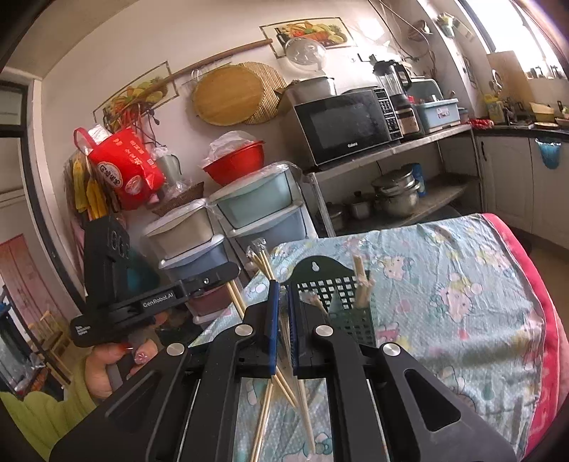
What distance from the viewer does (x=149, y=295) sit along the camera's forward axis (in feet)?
0.455

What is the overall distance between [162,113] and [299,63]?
82.4 cm

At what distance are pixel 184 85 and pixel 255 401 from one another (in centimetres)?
136.5

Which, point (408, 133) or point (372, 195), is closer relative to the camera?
point (408, 133)

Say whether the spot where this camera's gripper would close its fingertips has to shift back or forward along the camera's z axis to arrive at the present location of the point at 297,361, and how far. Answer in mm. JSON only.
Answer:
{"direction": "back", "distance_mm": 63}

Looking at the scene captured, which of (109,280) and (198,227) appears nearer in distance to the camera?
(109,280)

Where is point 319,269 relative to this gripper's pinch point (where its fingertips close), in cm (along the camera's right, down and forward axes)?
(5.8, 2.2, 21.8)

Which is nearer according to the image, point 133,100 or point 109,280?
point 109,280

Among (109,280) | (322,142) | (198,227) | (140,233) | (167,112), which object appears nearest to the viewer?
(109,280)

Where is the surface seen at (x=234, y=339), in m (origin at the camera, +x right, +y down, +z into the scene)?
(-0.018, 0.039, 0.072)

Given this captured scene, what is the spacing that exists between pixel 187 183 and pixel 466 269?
99.5 cm

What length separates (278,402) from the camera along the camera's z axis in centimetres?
26.9

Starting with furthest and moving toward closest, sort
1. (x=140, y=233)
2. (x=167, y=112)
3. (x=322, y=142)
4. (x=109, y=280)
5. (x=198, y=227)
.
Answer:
(x=140, y=233) > (x=167, y=112) > (x=198, y=227) > (x=322, y=142) > (x=109, y=280)

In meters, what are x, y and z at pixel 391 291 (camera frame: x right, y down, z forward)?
(0.225, 0.120, 0.399)

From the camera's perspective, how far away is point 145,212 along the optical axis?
1047mm

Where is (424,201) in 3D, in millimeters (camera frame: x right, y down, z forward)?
(781, -178, 1009)

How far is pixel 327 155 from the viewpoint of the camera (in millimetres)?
801

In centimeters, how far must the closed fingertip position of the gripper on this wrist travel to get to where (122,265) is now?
16.4

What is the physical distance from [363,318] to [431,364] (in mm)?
136

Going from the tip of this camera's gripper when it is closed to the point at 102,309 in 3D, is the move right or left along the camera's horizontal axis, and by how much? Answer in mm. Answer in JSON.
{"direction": "left", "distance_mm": 140}

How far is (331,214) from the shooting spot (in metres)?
1.108

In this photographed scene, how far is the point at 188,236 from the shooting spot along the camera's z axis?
2.791ft

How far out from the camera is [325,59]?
0.940m

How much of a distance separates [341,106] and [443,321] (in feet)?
2.701

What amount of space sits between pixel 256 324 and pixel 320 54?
135.6cm

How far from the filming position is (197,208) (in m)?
0.810

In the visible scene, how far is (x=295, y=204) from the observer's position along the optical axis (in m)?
0.866
